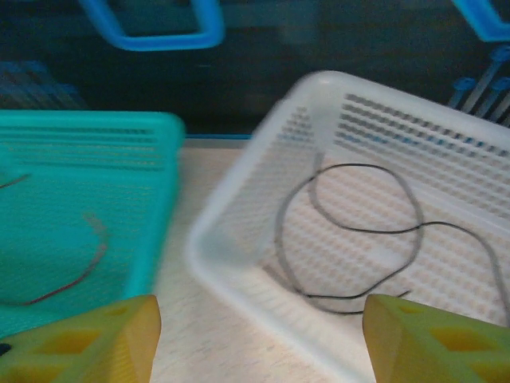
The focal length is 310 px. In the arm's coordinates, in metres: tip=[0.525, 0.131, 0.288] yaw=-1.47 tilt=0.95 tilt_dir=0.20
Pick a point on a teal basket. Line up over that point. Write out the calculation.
Teal basket: pixel (105, 165)
Going straight down, the gripper lands at: (289, 339)
Offset right in the picture ≈ -0.254 m
Offset up in the picture ≈ 0.230 m
Picture right, in the arm's axes = (cos(yaw), sin(yaw)) = (cos(-1.47), sin(-1.47)) = (0.101, -0.995)
Picture up, in the arm's axes = (-sin(yaw), cos(yaw)) = (0.995, 0.101)
Move = offset right × picture right + offset up × picture up = -0.254 × (0.101, -0.995) + 0.230 × (0.995, 0.101) = (0.203, 0.276) m
New position = tip + move = (0.525, 0.131) + (0.203, 0.276) = (0.728, 0.407) m
Length of the move = √(0.203² + 0.276²) = 0.343 m
Lined up already (within 0.02 m)? 0.343 ≥ 0.02, so no
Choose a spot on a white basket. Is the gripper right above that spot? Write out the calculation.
White basket: pixel (449, 153)
Going straight down, the gripper lands at: (289, 339)
Offset right in the picture ≈ 0.175 m
Offset up in the picture ≈ 0.177 m
Picture right, in the arm's axes = (cos(yaw), sin(yaw)) = (cos(-1.47), sin(-1.47)) = (0.101, -0.995)
Picture up, in the arm's axes = (-sin(yaw), cos(yaw)) = (0.995, 0.101)
Move = offset right × picture right + offset up × picture up = 0.175 × (0.101, -0.995) + 0.177 × (0.995, 0.101) = (0.194, -0.156) m
New position = tip + move = (0.525, 0.131) + (0.194, -0.156) = (0.719, -0.025) m
Length of the move = √(0.194² + (-0.156)²) = 0.249 m
Lined up (within 0.02 m)? 0.249 ≥ 0.02, so no
